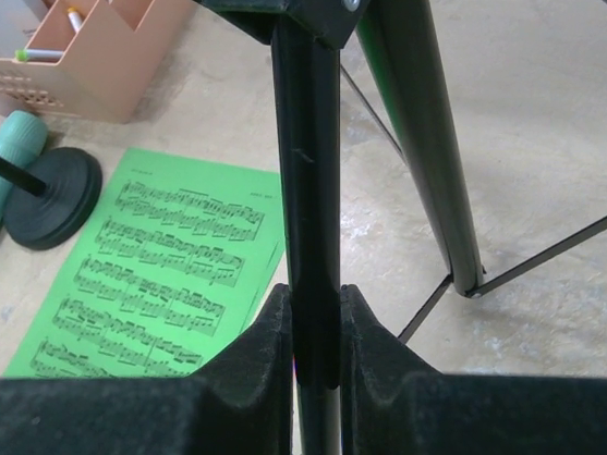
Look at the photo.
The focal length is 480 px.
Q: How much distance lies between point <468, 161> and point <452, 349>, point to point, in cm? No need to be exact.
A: Approximately 13 cm
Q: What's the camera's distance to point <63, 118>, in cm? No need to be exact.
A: Approximately 55 cm
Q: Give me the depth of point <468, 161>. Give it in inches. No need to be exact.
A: Approximately 13 in
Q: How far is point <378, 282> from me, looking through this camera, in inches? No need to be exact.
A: Approximately 13 in
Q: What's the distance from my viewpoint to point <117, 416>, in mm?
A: Approximately 33 mm
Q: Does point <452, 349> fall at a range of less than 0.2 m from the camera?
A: No
